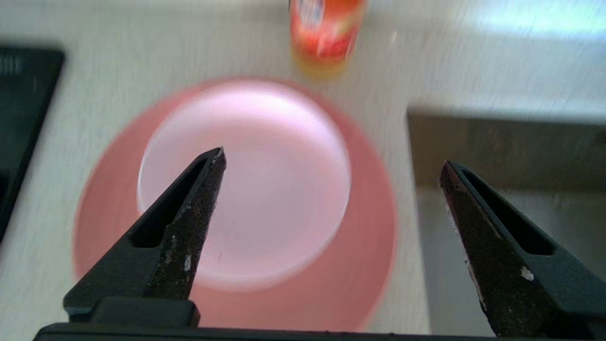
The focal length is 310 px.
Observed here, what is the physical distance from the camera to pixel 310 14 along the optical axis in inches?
8.91

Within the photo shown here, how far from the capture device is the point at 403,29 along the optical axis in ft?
1.024

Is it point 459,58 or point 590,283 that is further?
point 459,58

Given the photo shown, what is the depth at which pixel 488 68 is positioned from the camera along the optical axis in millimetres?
301

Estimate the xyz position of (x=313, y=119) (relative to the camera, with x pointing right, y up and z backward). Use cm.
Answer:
(0.6, 3.8, -21.4)

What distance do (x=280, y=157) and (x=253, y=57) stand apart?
11.5 cm

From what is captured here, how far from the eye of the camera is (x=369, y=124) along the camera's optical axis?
0.266 metres

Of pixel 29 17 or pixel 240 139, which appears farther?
pixel 29 17

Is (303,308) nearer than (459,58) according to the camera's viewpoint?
Yes

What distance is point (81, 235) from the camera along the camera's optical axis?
0.199m

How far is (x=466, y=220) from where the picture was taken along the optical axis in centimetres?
10.3

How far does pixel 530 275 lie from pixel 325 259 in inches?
5.39

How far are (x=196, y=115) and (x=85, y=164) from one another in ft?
0.314

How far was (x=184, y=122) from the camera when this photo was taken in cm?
19.9

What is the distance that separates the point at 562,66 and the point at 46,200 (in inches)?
18.40

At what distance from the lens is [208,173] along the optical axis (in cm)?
11.0

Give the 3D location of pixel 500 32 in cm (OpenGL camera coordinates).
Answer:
(20.6, 14.8, -32.0)

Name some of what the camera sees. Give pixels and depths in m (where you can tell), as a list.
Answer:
- pale pink bowl (265, 156): 0.220 m
- salmon-pink plate (360, 265): 0.198 m
- sink (502, 151)
